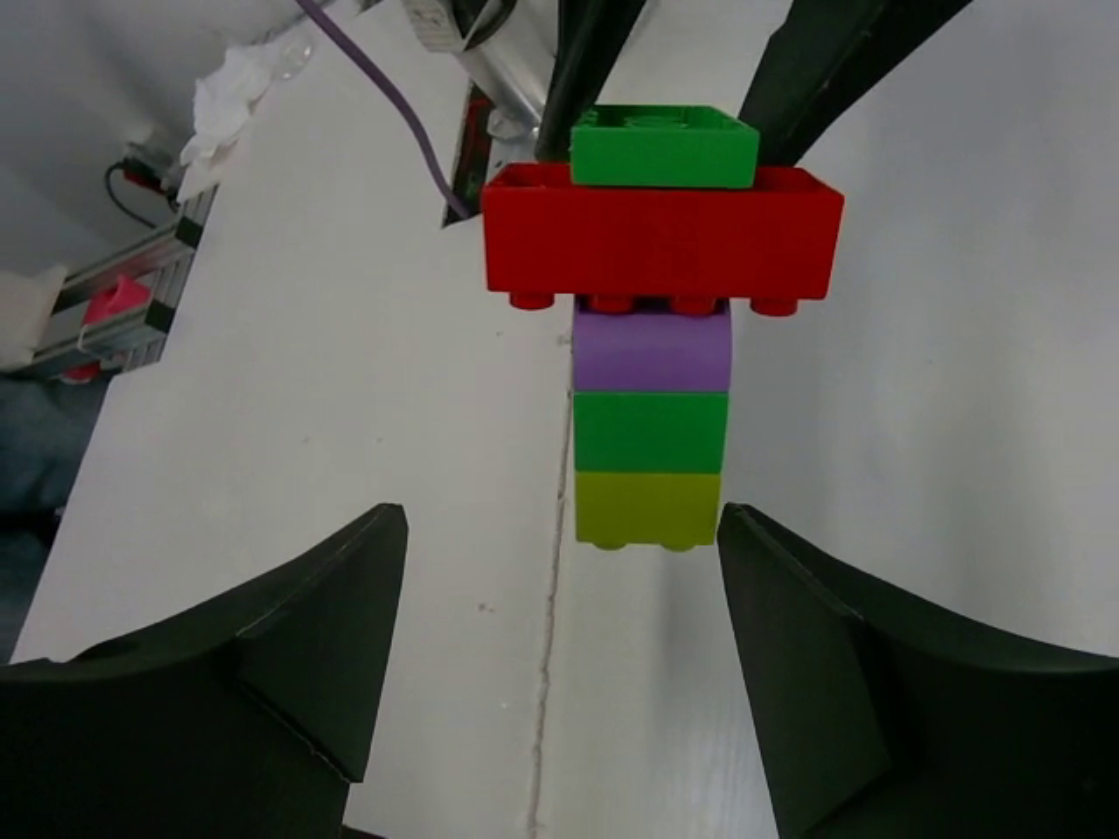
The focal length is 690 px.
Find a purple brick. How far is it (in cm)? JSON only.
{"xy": [642, 350], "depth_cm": 13.3}
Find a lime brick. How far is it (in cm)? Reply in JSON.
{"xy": [670, 511], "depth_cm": 15.1}
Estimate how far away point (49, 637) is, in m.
0.625
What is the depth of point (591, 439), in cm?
14.3
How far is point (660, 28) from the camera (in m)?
0.490
